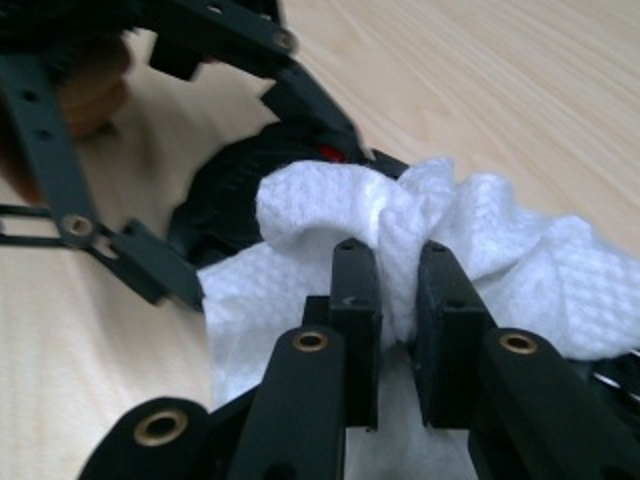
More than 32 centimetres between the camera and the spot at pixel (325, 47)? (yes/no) No
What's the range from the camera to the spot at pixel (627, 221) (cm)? 17.0 centimetres, roughly.
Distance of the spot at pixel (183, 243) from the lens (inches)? Close to 5.1 inches.
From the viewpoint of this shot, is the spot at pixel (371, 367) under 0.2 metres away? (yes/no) Yes
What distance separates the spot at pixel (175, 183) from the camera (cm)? 18.5 centimetres or so.
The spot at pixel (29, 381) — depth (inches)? The spot at pixel (29, 381) sits about 5.4 inches away.
